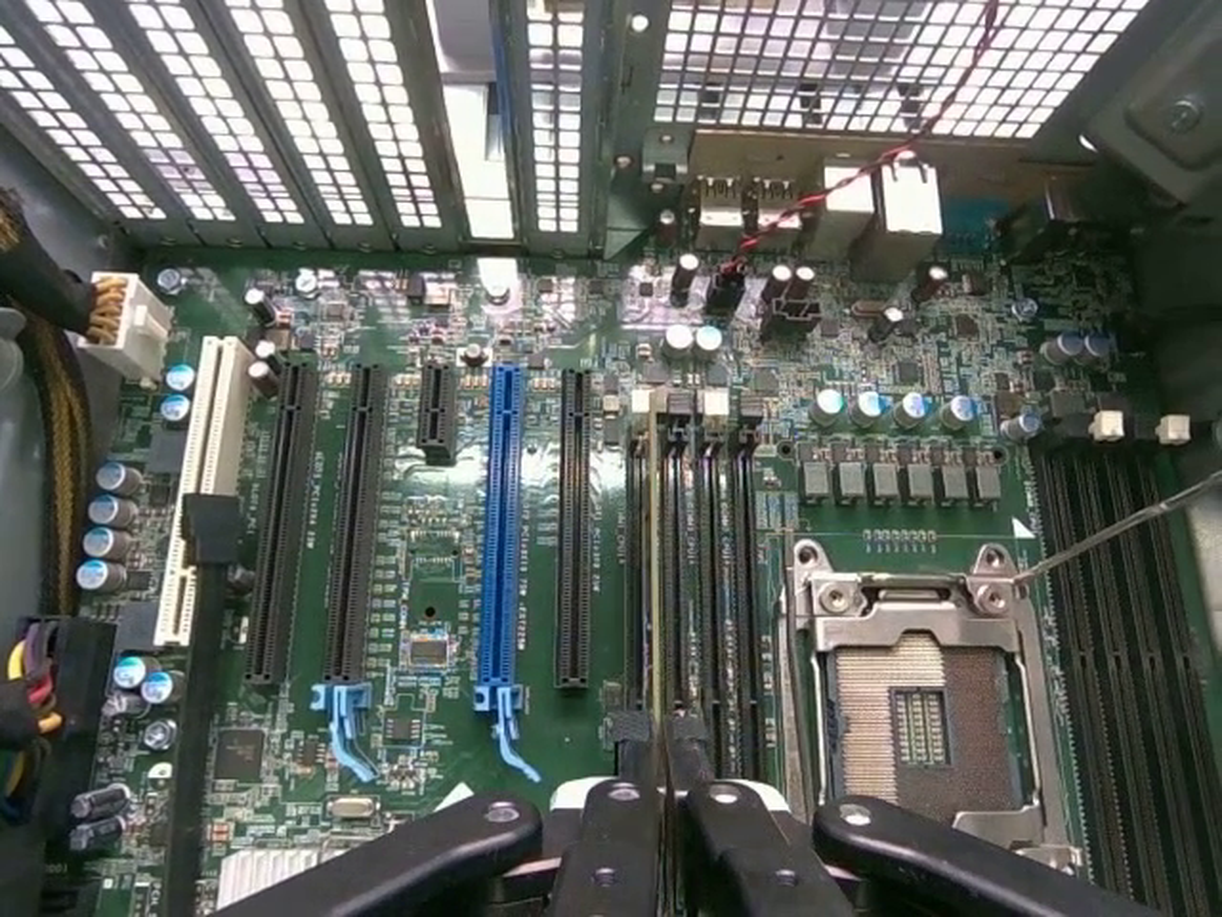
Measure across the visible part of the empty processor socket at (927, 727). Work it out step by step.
Physical span: about 4.9 cm
Edge pixels: (837, 733), (1008, 722)
Apparent span = sqrt((1008 - 837)^2 + (733 - 722)^2) = 171 px
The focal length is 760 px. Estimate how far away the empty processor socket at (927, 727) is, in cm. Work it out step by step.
Depth = focal length * physical span / apparent span = 760 * 4.9 / 171 = 21.8 cm
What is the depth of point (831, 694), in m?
0.20
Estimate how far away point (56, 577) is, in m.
0.20
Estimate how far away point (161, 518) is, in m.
0.21
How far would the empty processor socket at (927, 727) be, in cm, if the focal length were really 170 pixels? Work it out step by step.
Depth = focal length * physical span / apparent span = 170 * 4.9 / 171 = 4.9 cm
